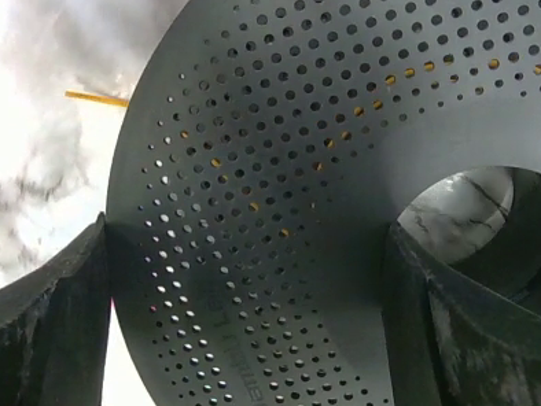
What's the z-distance of the point at [117, 214] from the camera? Reply in plain English.
Answer:
Relative to the camera, the point at [117, 214] sits at a depth of 5.4 inches.
At what distance from the camera does the point at [191, 99] appear? Reply in plain English.
Answer:
Looking through the camera, the point at [191, 99] is about 5.0 inches away.
need distance the point at [342, 96] to the point at [50, 22]
Reply in plain English.
Answer:
The point at [342, 96] and the point at [50, 22] are 4.9 inches apart.
So how far is the point at [117, 214] from the point at [231, 240]? Reply in plain English.
Answer:
The point at [117, 214] and the point at [231, 240] are 1.2 inches apart.
Work out how far the point at [231, 240] is from the camera's viewpoint. Reply in plain English.
Answer:
The point at [231, 240] sits 5.4 inches from the camera.
If I'm looking through this camera, how far away is the point at [50, 22]? Reply in plain English.
Answer:
The distance from the camera to the point at [50, 22] is 7.5 inches.
dist the point at [334, 259] to the point at [191, 99]? Reply in plain English.
Answer:
Measured in 3D, the distance from the point at [334, 259] to the point at [191, 99] is 2.1 inches.
